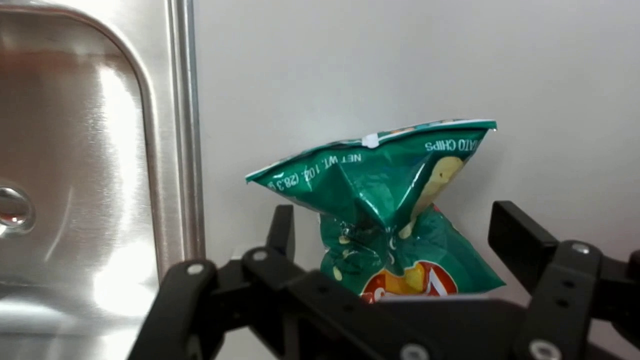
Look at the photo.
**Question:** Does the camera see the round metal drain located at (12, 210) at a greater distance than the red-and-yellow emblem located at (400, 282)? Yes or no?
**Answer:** Yes

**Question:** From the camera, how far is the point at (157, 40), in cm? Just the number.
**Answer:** 21.4

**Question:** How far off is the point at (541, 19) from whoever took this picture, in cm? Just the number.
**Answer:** 21.5

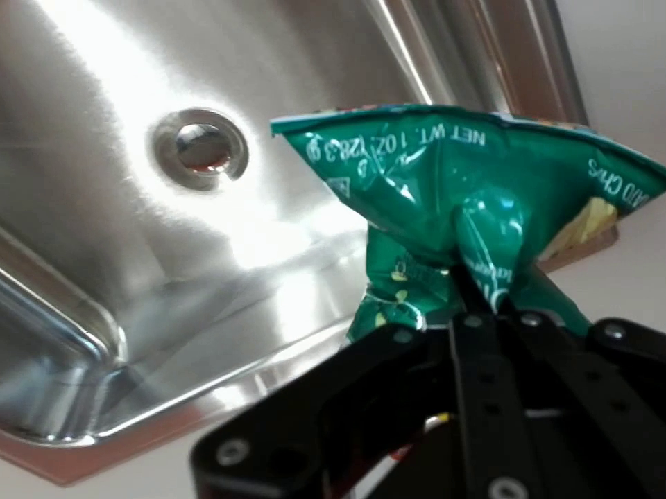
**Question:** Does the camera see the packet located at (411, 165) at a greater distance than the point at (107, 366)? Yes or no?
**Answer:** No

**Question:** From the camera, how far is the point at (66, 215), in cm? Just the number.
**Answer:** 41.4

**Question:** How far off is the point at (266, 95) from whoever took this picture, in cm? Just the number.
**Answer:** 35.9

